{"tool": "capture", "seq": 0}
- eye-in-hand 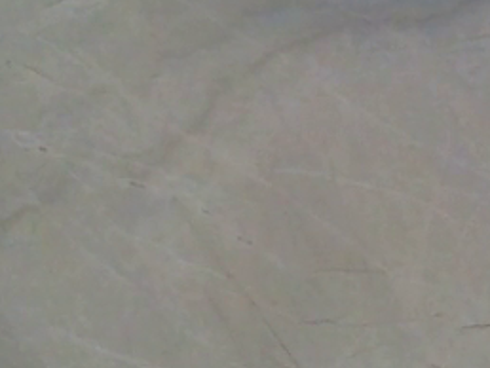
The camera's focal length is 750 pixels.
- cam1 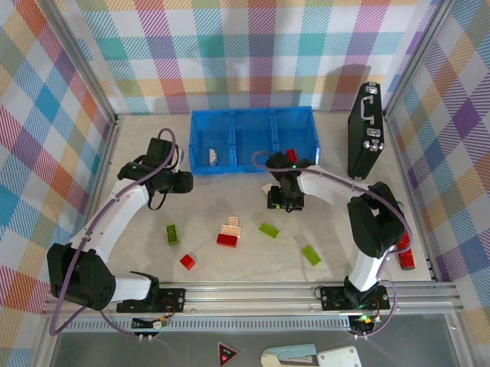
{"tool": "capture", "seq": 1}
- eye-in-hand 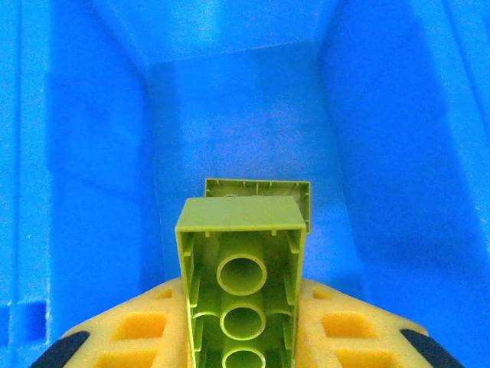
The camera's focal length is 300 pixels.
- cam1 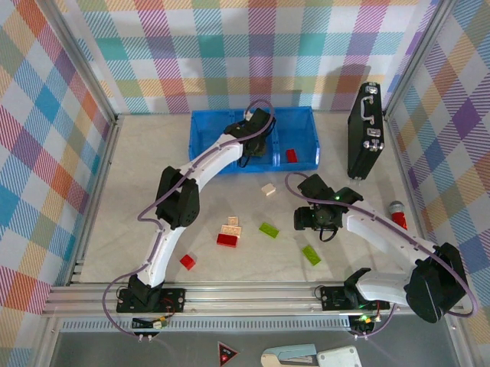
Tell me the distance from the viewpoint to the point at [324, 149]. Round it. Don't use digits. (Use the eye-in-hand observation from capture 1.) Twenty-one centimetres.
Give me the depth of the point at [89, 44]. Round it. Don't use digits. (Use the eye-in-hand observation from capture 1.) Fourteen centimetres.
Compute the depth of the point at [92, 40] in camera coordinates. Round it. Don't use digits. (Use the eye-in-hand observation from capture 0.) Twenty-five centimetres.
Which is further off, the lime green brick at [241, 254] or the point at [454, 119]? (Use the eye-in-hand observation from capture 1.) The point at [454, 119].
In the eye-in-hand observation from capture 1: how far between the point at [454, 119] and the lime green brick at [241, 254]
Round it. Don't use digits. Eight centimetres.
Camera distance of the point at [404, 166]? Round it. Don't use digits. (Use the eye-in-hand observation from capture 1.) Thirteen centimetres.
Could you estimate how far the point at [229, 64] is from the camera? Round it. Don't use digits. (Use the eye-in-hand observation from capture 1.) Twenty-two centimetres.
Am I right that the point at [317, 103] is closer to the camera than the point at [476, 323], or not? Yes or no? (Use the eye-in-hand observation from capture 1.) No.
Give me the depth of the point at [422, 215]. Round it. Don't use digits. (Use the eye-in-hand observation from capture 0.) Twenty-five centimetres.
